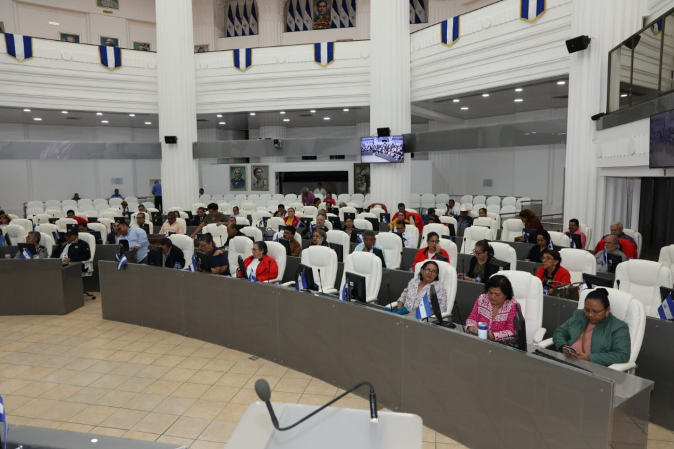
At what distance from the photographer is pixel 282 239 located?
27.0ft

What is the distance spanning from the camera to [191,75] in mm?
16969

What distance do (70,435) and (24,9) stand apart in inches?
986

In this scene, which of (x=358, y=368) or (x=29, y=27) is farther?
(x=29, y=27)

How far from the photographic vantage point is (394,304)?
5.43m

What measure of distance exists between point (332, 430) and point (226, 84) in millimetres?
16796

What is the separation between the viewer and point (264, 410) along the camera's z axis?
90.2 inches

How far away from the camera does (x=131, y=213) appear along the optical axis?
51.2ft

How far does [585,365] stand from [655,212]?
11360 millimetres

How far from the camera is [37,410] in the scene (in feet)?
16.1

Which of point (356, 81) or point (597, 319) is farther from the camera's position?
point (356, 81)

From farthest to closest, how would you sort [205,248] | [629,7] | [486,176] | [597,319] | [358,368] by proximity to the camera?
[486,176] → [629,7] → [205,248] → [358,368] → [597,319]

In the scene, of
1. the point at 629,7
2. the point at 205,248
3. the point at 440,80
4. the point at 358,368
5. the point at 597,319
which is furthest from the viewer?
the point at 440,80

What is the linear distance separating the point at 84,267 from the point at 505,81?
426 inches

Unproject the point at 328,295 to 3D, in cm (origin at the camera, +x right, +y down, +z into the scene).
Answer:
(-9, 77, 540)

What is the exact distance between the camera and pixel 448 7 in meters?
22.4

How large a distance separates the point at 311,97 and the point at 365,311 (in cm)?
1327

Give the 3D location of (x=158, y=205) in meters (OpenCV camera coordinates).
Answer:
(-7.86, -0.82, 21.92)

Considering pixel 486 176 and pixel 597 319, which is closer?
pixel 597 319

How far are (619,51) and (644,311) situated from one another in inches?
259

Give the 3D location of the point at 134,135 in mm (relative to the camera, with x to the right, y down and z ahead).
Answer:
(-9811, -4323, 24172)

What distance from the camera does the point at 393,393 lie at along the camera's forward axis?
4.64m

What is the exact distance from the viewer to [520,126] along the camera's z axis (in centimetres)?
1262
